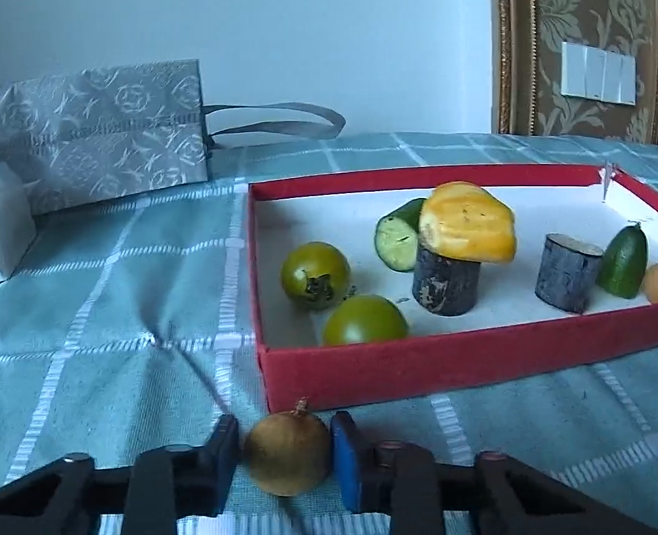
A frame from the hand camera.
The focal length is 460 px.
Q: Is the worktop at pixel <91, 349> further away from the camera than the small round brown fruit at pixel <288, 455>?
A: yes
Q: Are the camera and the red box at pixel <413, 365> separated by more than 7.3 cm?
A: yes
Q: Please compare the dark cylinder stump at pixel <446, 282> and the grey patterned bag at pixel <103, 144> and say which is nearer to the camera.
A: the dark cylinder stump
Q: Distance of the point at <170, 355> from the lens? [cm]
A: 20.6 cm
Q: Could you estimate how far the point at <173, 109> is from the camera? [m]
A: 0.391 m
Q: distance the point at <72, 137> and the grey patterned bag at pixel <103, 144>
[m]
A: 0.032 m
